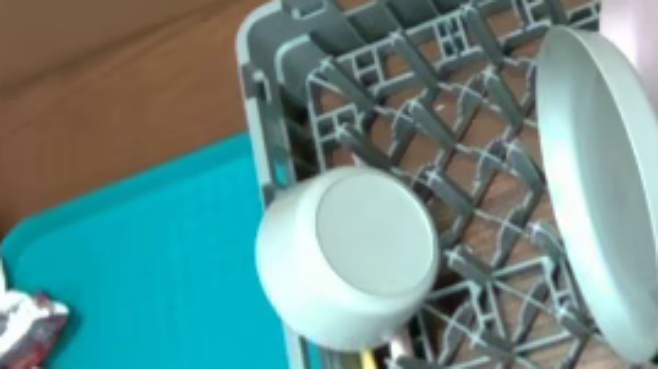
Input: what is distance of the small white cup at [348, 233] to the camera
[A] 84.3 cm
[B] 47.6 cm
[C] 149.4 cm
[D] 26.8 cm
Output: [B] 47.6 cm
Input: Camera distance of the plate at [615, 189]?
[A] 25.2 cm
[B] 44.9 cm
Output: [B] 44.9 cm
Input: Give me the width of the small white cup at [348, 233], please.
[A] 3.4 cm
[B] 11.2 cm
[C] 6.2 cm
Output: [B] 11.2 cm
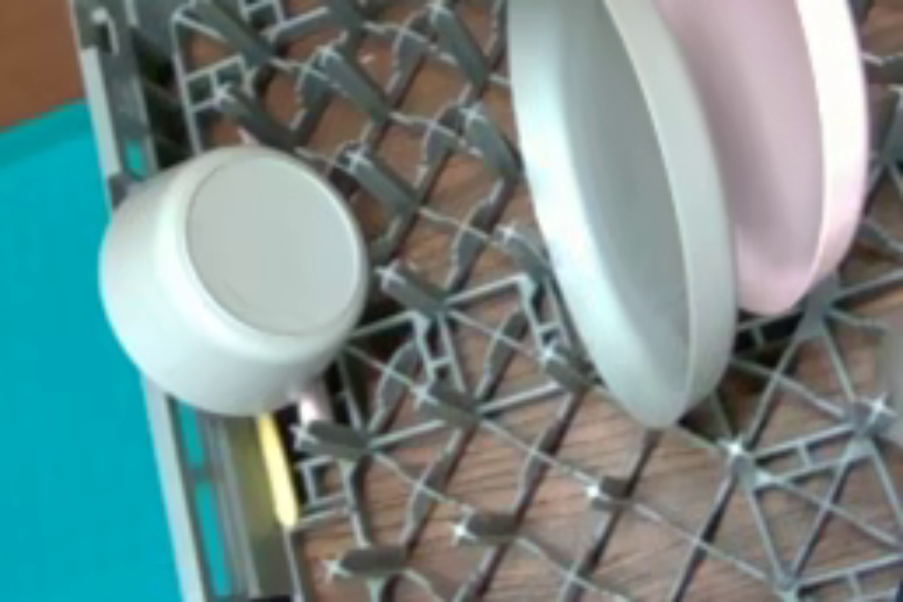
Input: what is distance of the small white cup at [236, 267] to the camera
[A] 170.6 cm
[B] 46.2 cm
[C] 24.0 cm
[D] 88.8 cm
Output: [B] 46.2 cm
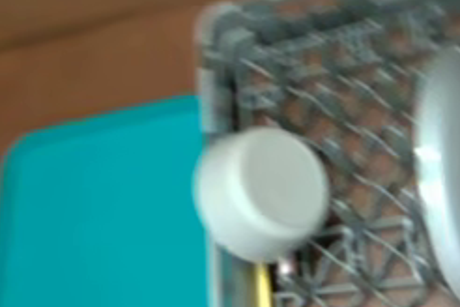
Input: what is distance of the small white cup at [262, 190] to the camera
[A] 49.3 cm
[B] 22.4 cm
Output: [A] 49.3 cm
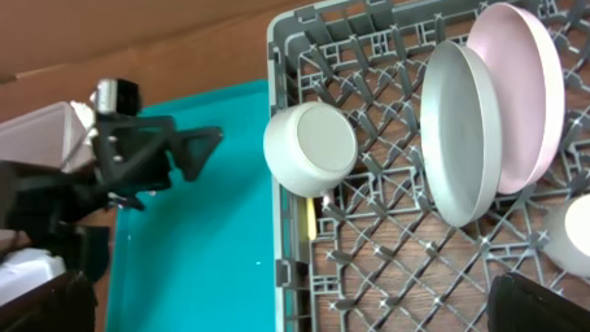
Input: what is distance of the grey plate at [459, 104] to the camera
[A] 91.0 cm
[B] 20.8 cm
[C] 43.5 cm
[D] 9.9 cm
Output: [C] 43.5 cm
